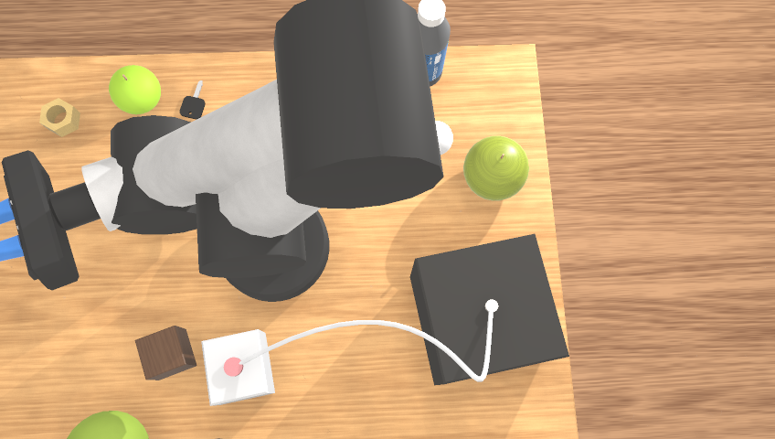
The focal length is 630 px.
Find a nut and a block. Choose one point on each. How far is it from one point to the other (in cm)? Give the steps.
Nut: pixel (54, 111), depth ≈ 79.0 cm
Block: pixel (165, 353), depth ≈ 68.1 cm
Gap across the image ≈ 33.3 cm
Depth gap = 79.0 - 68.1 = 10.9 cm
Straight-line distance = √(gap across the image² + depth gap²) = √(33.3² + 10.9²) = 35.0 cm
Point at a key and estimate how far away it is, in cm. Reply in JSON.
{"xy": [193, 104], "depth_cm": 80.3}
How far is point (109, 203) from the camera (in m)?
0.668
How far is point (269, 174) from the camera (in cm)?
46.0
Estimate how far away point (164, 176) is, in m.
0.599
